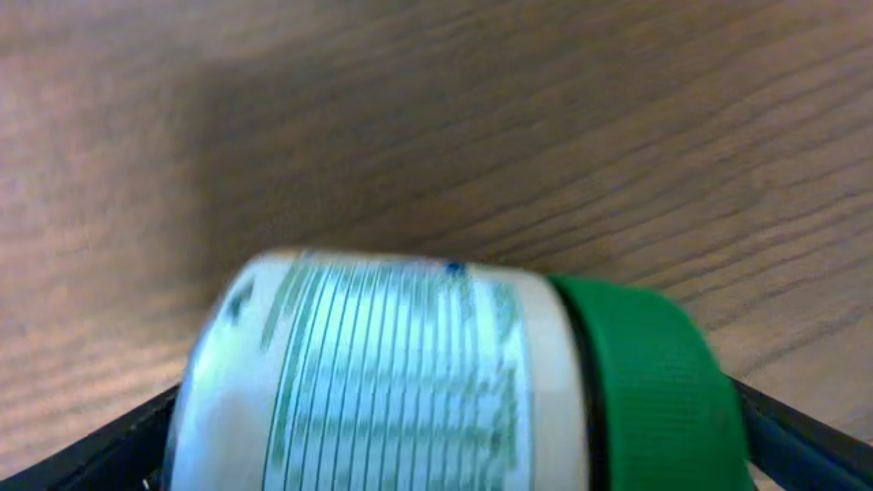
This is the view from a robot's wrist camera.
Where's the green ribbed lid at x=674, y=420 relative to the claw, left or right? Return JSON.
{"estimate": "right"}
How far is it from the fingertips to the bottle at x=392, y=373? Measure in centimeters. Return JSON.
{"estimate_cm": 3.4}
